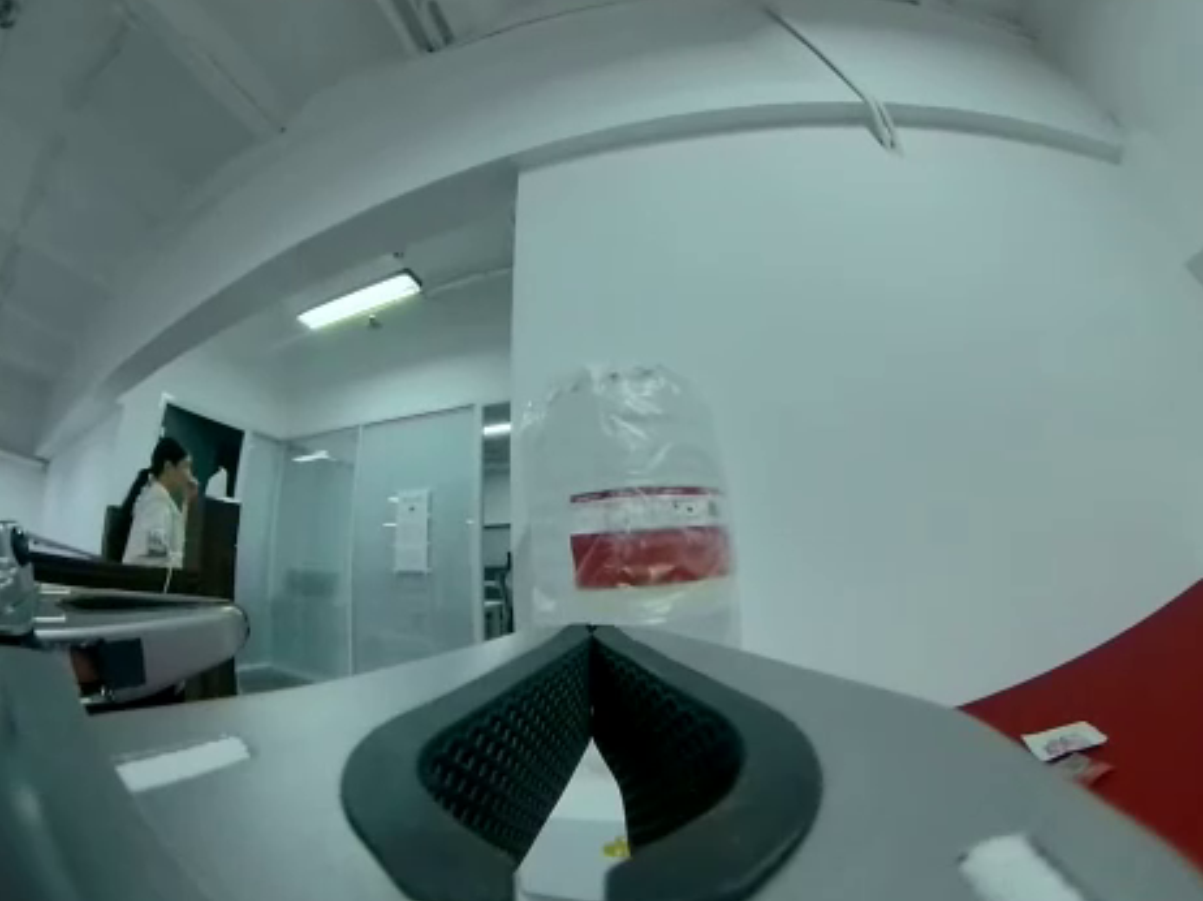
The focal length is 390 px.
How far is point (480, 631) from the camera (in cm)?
246.2
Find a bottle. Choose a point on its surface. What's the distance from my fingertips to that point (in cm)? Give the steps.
Where the fingertips would meet: at (574, 608), depth ≈ 10.7 cm
Bottle: at (644, 509), depth ≈ 37.8 cm
Ahead = object depth - fingertip depth = 37.8 - 10.7 = 27.1 cm
Right of the fingertips ≈ 5.1 cm
Down from the fingertips ≈ 3.0 cm
Total distance = √(ahead² + right² + down²) = √(27.1² + 5.1² + 3.0²) = 27.7 cm
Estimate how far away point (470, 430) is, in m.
2.924
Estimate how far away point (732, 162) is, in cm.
85.1
